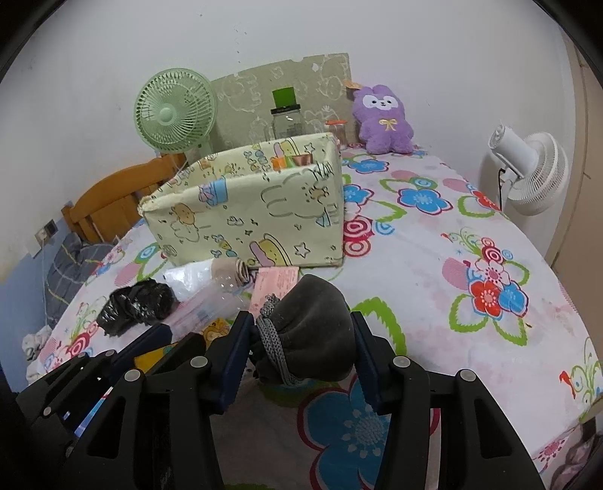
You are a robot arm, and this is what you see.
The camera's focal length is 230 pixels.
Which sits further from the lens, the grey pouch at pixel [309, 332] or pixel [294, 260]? Looks like pixel [294, 260].
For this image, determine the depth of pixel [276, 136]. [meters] Estimated at 0.497 meters.
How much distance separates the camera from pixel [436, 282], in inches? That's 7.0 inches.
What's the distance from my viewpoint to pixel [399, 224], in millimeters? Estimated at 253 millimeters.
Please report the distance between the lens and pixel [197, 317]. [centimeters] Roughly 17.4 centimeters.
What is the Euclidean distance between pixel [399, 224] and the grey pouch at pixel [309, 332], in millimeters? Looks like 203 millimeters.
